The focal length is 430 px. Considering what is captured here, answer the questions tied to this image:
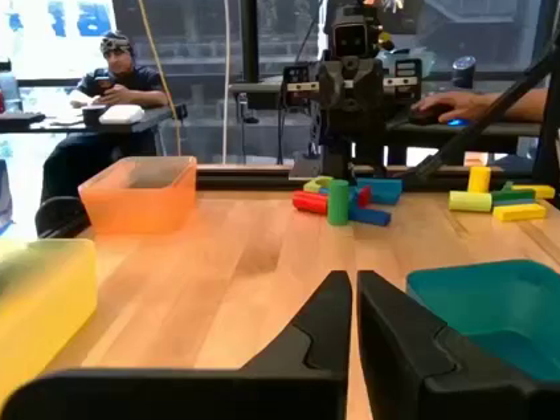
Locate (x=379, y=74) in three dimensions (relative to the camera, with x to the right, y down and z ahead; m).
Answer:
(0.121, -0.164, 0.519)

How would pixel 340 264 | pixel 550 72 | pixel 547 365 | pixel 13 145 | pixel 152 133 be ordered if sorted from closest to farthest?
pixel 547 365
pixel 340 264
pixel 550 72
pixel 152 133
pixel 13 145

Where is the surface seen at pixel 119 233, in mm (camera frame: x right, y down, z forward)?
(-220, 33, 601)

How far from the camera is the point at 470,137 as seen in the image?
751 mm

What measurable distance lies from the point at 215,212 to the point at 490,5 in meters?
3.154

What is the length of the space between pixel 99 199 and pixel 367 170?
0.454m

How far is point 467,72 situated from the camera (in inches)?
85.37

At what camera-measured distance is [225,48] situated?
3113mm

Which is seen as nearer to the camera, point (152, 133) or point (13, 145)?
point (152, 133)

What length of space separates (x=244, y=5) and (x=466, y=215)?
0.807 meters

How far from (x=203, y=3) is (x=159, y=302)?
9.943 feet

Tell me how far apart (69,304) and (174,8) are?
10.163ft

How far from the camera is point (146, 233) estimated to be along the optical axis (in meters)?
0.601

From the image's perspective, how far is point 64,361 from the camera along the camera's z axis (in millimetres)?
360

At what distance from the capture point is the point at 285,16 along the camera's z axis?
112.74 inches

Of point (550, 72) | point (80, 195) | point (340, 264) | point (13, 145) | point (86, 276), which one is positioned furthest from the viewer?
point (13, 145)

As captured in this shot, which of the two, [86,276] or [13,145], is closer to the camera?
[86,276]

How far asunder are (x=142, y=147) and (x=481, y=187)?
206.4cm

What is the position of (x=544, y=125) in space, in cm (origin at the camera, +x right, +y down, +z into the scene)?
(43.9, -14.1, 68.6)

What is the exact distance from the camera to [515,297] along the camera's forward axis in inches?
14.22

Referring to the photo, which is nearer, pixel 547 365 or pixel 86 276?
pixel 547 365

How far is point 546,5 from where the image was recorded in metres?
2.937

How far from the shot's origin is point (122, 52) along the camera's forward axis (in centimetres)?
254.0
